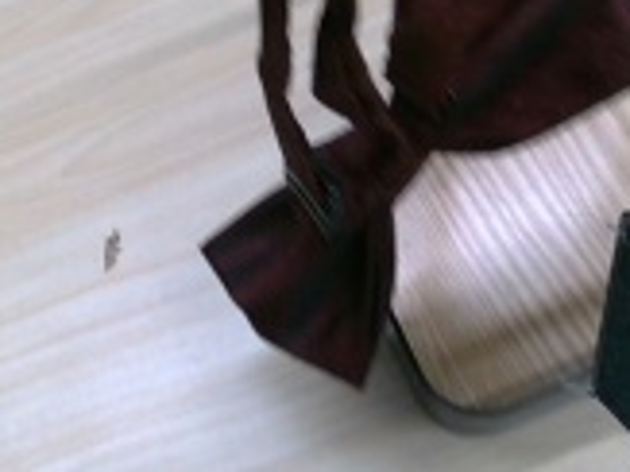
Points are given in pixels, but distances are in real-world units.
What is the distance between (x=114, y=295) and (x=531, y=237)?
0.460 ft

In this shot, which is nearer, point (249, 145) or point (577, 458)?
point (577, 458)

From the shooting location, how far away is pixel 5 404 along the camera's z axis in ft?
0.901

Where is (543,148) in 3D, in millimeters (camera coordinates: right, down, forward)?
(73, -28, 283)

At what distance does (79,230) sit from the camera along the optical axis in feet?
0.988

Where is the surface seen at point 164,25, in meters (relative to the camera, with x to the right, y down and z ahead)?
(-0.062, -0.085, 0.338)

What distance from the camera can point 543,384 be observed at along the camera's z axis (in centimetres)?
24.8

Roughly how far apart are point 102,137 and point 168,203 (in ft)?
0.135

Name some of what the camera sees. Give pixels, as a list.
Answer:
- dark red bow tie (427, 87)

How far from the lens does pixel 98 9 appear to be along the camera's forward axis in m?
0.345

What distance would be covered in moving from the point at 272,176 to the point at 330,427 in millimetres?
93

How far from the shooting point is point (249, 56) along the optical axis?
0.327 metres

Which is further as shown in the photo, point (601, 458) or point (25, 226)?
point (25, 226)

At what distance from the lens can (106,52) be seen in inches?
13.19

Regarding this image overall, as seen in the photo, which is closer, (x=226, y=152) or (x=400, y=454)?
(x=400, y=454)

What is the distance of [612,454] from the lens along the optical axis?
0.252 meters

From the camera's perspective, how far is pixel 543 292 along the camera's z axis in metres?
0.263

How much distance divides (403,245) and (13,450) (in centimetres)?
14.5
